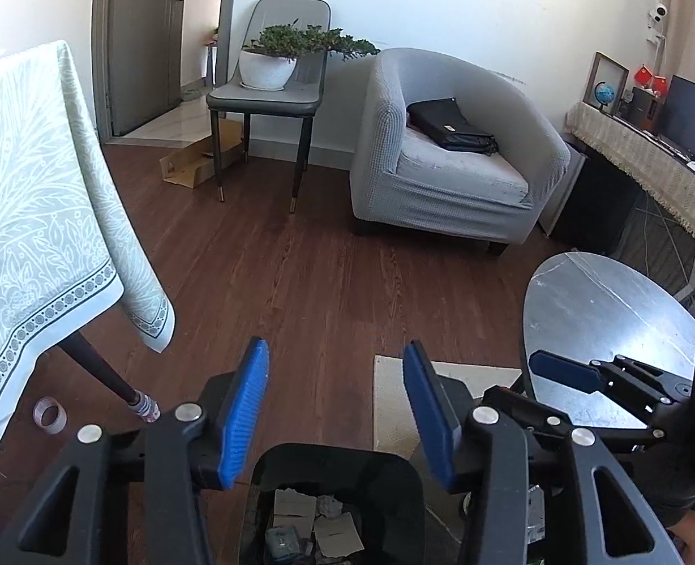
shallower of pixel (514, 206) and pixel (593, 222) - Pixel (514, 206)
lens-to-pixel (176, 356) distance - 78.3 centimeters
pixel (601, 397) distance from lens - 24.8 centimeters
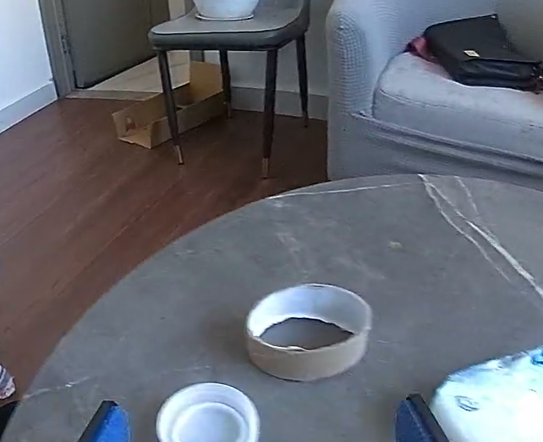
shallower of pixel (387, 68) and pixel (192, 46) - Pixel (387, 68)
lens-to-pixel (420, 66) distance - 116.0 centimeters
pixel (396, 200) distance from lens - 33.3 centimeters
